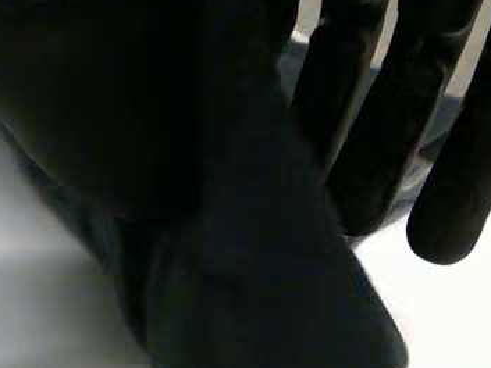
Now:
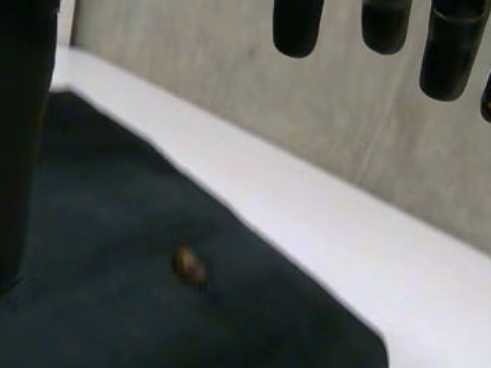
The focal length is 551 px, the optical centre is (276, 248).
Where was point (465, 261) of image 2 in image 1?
out of view
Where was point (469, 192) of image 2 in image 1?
out of view
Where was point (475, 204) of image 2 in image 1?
out of view
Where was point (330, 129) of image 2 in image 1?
hidden
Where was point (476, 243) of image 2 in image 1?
out of view
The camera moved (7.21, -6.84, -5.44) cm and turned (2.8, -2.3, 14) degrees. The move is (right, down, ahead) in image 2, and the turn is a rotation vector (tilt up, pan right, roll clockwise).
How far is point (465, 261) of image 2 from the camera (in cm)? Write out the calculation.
Match in image 1: out of view, so can't triangulate
Estimated depth ≈ 56.5 cm
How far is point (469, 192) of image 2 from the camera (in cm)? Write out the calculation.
Match in image 1: out of view, so can't triangulate
Estimated depth ≈ 60.8 cm
